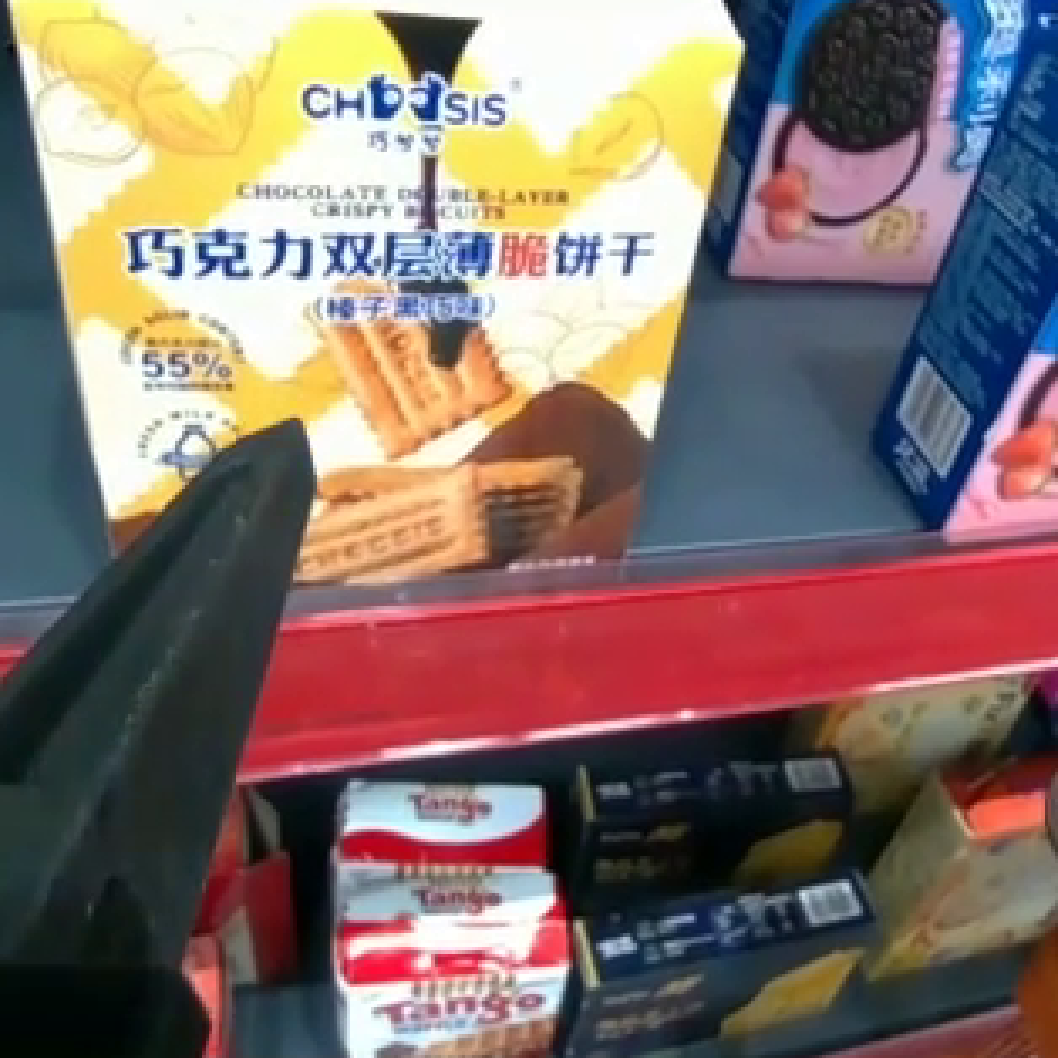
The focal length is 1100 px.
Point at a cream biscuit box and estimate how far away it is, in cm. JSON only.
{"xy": [379, 119], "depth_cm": 18.6}
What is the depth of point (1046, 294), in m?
0.271
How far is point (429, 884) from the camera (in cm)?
50.8
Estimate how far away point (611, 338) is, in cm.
23.3
